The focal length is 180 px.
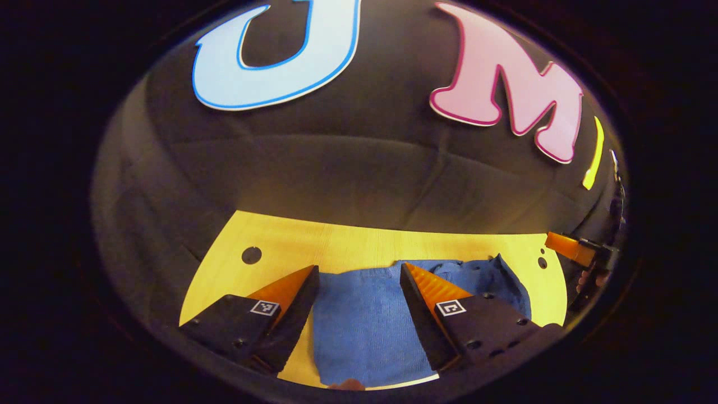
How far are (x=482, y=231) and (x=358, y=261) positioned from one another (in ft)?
1.13

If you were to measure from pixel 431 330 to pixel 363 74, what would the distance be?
0.26 meters

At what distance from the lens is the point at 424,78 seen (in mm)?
141

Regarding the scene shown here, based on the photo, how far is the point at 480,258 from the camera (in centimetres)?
36.7

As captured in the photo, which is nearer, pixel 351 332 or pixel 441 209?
pixel 351 332

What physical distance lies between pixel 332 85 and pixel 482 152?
0.762ft

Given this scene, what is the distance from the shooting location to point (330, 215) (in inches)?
15.55

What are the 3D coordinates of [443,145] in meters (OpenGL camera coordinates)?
(0.119, 0.098, -0.218)

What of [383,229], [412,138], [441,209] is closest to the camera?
[412,138]

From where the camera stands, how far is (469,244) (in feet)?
1.30

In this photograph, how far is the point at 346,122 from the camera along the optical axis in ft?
0.68

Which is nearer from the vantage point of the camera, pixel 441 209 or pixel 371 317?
pixel 371 317

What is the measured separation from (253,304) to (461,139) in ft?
0.96

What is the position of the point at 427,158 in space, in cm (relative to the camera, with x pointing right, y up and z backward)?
(10.2, 8.1, -24.2)

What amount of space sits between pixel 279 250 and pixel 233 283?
0.569ft

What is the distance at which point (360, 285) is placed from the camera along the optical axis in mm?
318

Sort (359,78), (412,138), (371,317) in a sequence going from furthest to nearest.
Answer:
(371,317) → (412,138) → (359,78)

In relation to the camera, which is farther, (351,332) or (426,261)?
(426,261)

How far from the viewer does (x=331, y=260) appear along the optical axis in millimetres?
376

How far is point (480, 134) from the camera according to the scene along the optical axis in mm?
189

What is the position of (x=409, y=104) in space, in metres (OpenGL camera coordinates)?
(0.060, 0.139, -0.175)

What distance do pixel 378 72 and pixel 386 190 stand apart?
21.9 cm

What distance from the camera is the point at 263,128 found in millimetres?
211
